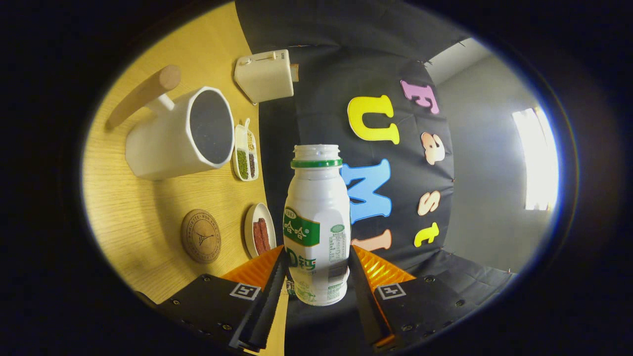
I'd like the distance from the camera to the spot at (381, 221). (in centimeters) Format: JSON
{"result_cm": 87.5}

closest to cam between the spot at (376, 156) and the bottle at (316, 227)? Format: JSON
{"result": "bottle at (316, 227)"}

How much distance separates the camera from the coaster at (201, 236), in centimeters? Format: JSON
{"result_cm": 18.1}

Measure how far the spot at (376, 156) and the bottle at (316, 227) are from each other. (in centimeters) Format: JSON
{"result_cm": 82.8}

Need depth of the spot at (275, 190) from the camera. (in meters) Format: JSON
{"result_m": 0.796}

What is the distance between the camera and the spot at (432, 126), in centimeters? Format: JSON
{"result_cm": 88.7}

